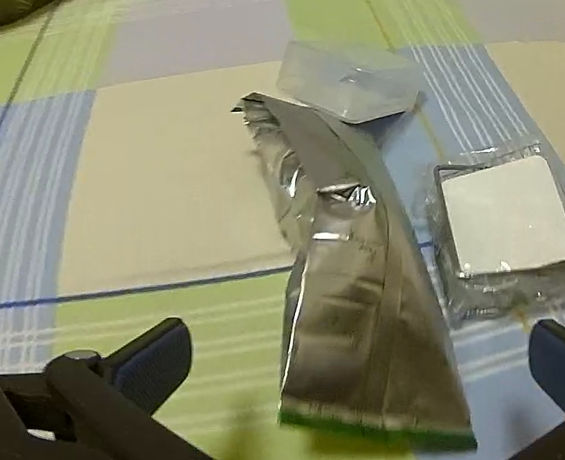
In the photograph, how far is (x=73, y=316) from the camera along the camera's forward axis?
24.2cm

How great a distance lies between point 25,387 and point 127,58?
33.5cm

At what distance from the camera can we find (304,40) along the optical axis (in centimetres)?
38.4

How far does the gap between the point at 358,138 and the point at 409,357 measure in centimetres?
11.2

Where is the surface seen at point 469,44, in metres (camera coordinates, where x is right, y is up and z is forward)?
(0.143, 0.144, 0.380)

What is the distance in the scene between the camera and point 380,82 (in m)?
0.344

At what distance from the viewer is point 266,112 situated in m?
0.242

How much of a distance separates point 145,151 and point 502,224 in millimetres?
204

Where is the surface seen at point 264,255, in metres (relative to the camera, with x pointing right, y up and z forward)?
(-0.009, -0.012, 0.262)

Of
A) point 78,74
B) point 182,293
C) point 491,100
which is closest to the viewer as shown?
point 182,293

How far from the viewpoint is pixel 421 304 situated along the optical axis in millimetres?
203

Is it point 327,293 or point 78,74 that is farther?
point 78,74

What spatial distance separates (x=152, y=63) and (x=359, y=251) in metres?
0.254

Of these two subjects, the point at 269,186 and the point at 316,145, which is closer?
the point at 316,145

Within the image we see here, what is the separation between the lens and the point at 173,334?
0.135 metres

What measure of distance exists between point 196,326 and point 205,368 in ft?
0.072

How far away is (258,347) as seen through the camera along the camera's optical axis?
230 millimetres

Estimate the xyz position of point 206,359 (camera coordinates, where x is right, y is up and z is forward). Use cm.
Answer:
(-3.4, -5.6, 22.7)

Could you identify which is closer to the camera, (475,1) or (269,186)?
(269,186)

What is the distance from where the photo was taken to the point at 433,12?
0.414 meters

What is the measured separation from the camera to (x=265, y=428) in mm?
206

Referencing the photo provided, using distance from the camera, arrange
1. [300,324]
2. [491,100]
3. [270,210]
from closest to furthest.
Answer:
[300,324], [270,210], [491,100]

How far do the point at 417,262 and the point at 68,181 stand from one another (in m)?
0.204
